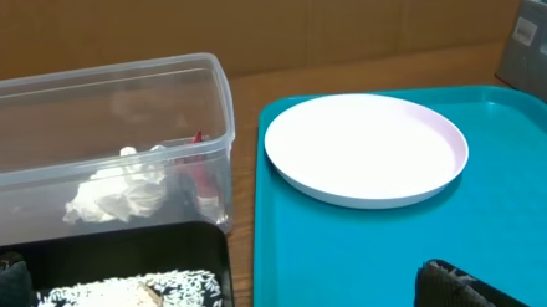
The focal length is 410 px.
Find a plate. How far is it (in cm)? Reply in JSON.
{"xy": [363, 149], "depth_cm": 40.6}
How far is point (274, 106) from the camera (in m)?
0.478
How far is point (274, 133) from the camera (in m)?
0.412
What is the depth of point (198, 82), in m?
0.426
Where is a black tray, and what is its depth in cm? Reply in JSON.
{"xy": [67, 261], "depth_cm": 28.9}
